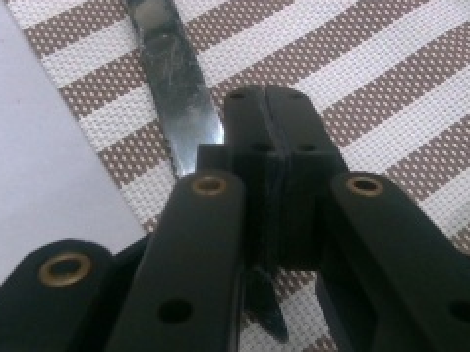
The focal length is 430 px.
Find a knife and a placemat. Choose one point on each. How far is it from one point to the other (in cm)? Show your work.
Knife: at (189, 118), depth: about 10.9 cm
Placemat: at (459, 36), depth: about 12.5 cm
Offset across the image: about 8.2 cm
Depth offset = 12.5 - 10.9 = 1.6 cm
Distance = sqrt(offset across the image^2 + depth offset^2) = sqrt(8.2^2 + 1.6^2) = 8.4 cm
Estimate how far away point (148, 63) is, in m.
0.118
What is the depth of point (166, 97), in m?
0.115
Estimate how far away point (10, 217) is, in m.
0.106
